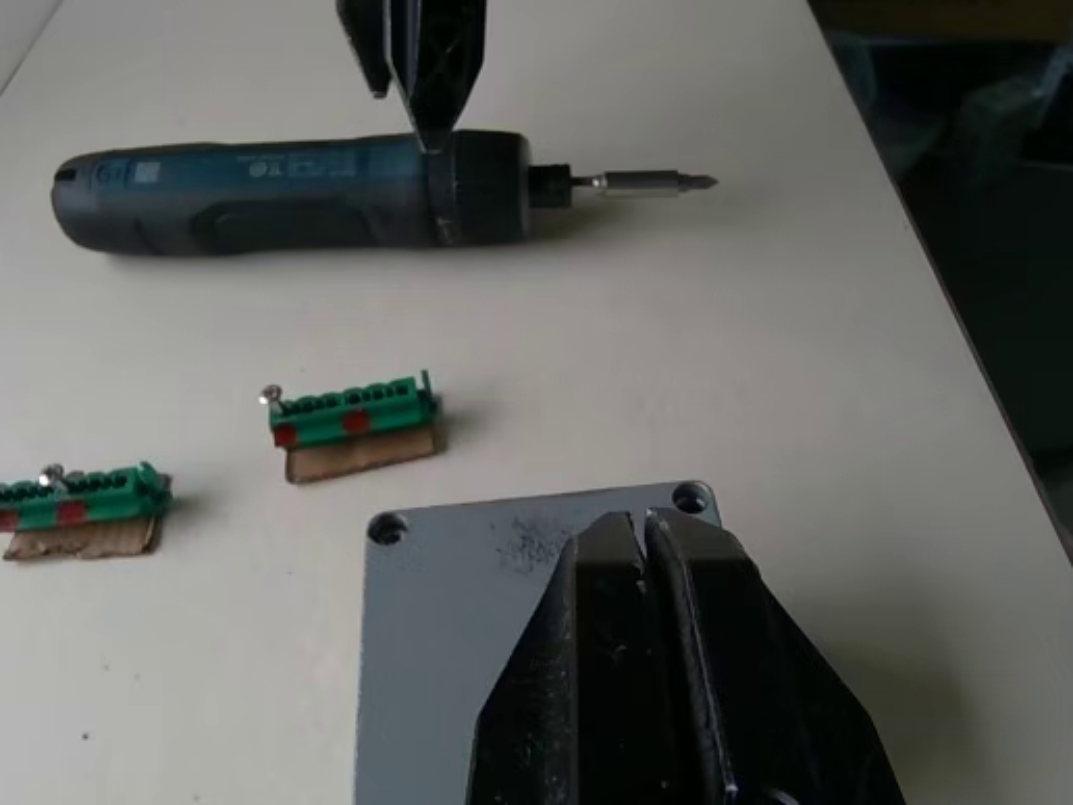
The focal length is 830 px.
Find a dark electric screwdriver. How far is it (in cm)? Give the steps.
Location: (194, 200)
Edges: (53, 204), (709, 178)
Apparent size = √((709 − 53)² + (204 − 178)²) = 657 px
Real size ≈ 23.1 cm
Depth = focal length × real size / apparent size = 830 × 23.1 / 657 = 29.2 cm
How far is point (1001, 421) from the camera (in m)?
0.247
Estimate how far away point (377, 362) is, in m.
0.269
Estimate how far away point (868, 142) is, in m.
0.329
